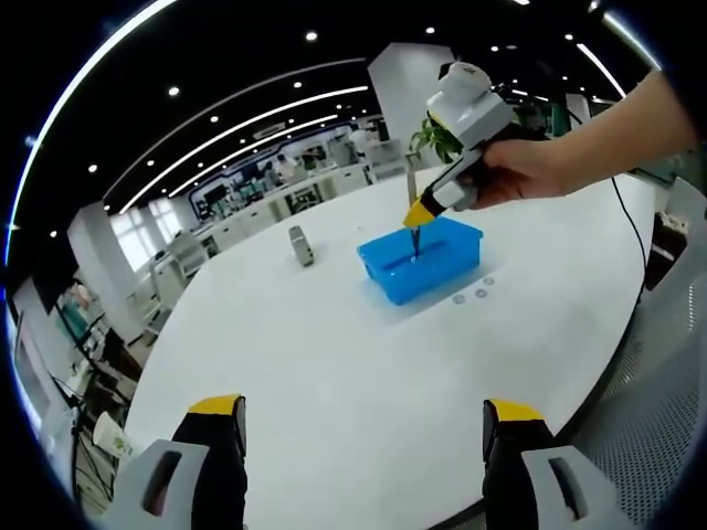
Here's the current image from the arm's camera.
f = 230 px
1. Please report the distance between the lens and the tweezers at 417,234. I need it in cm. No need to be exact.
About 29 cm.
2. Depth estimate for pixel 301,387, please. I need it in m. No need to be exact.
About 0.24 m.
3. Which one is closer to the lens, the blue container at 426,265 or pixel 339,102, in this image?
The blue container at 426,265.
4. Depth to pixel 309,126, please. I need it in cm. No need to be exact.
About 426 cm.
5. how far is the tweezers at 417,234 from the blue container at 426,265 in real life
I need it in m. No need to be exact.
About 0.04 m.
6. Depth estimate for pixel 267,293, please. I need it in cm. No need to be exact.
About 46 cm.
